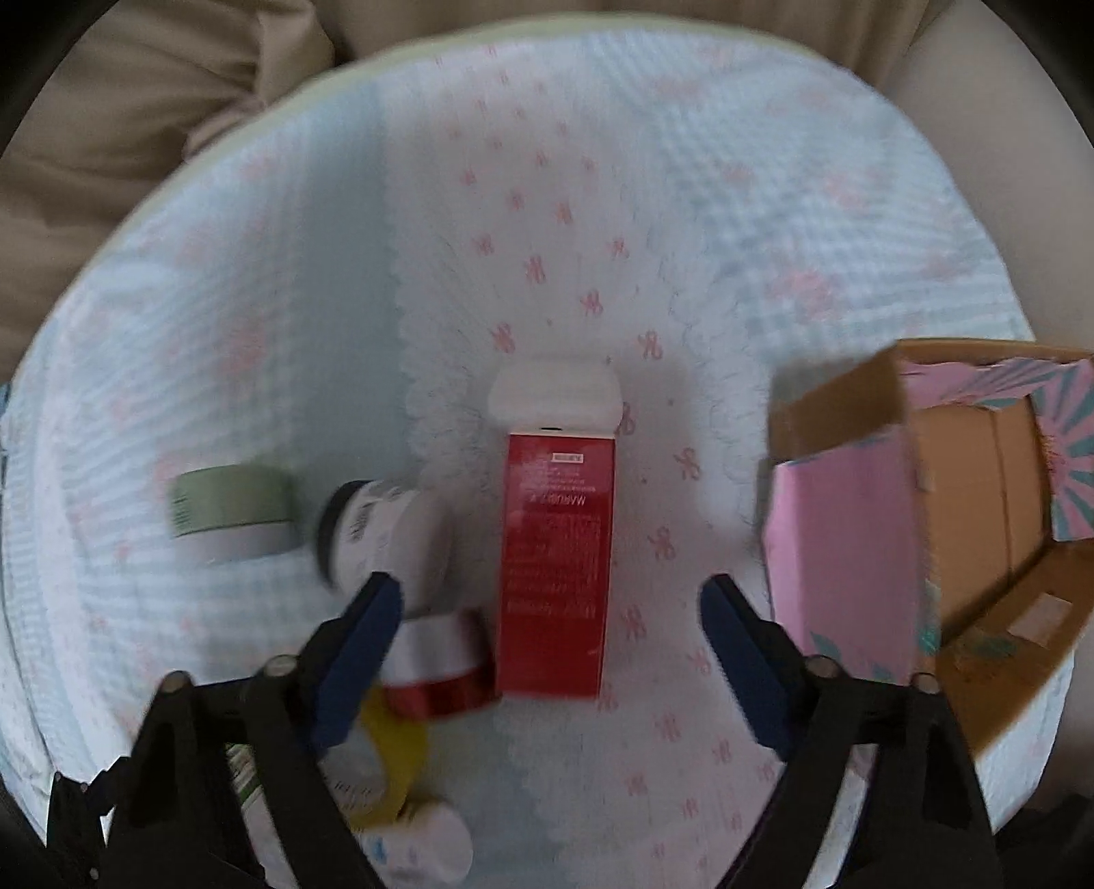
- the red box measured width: 39mm
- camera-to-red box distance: 152mm
